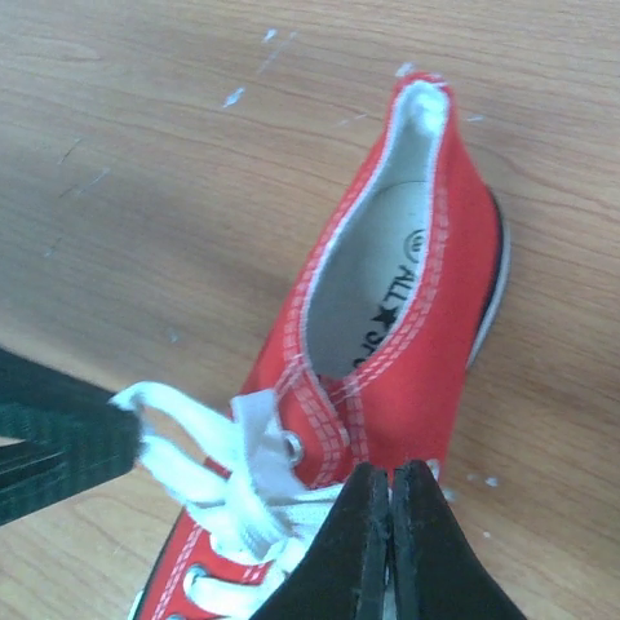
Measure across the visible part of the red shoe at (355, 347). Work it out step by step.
Actual span ≈ 15.4 cm
Edge pixels: (152, 573), (491, 198)
Span in pixels = √((491 - 152)² + (573 - 198)²) = 506 px
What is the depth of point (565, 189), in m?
0.19
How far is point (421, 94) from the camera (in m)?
0.13
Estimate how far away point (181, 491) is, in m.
0.13
